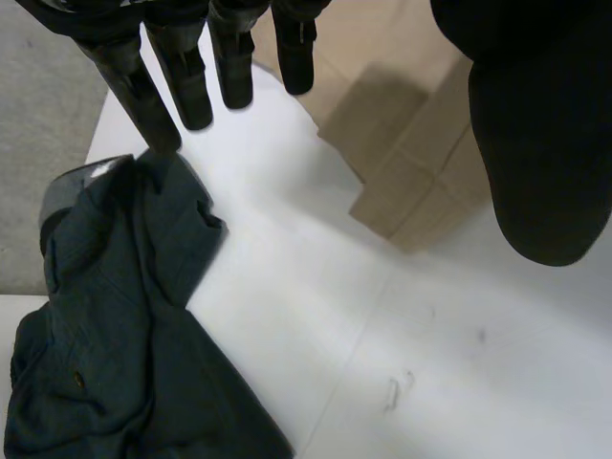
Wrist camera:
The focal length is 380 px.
(1) Which one is deeper in the image, the dark garment located at (116,335) or the spot at (484,376)?
Solution: The dark garment located at (116,335).
(2) Which one is deeper in the image, the spot at (226,371) or the spot at (131,156)?
Solution: The spot at (131,156).
(3) Which one is deeper in the image, the spot at (498,384) or the spot at (110,263)?
Solution: The spot at (110,263).
